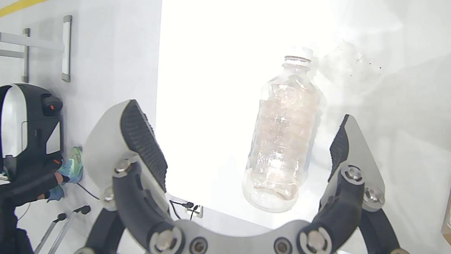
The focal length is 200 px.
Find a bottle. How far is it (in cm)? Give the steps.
Location: (275, 173)
Endpoints: (266, 210), (300, 48)
Size in pixels = sqrt((300 - 266)^2 + (210 - 48)^2) = 166 px
Actual size: about 18.0 cm
Depth = focal length * actual size / size in pixels = 200 * 18.0 / 166 = 21.7 cm
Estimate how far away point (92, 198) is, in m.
1.354
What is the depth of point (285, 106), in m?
0.211
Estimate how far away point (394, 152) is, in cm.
21.8
